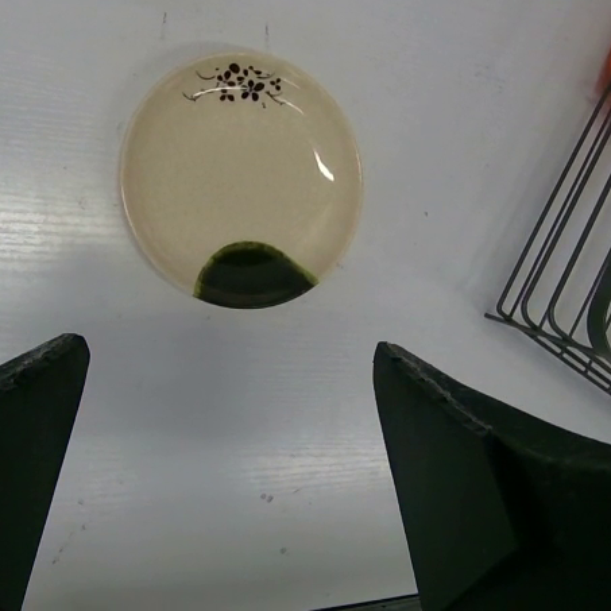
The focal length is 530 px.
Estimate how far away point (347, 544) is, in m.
0.361
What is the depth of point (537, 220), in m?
0.393
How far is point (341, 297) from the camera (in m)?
0.347
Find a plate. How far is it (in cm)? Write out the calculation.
Pixel: (240, 171)
Edges: (216, 56), (266, 306)
Size in pixels = sqrt((266 - 216)**2 + (306 - 56)**2) = 255 px
True size ~ 15.0 cm
Distance = focal length * true size / size in pixels = 530 * 15.0 / 255 = 31.2 cm
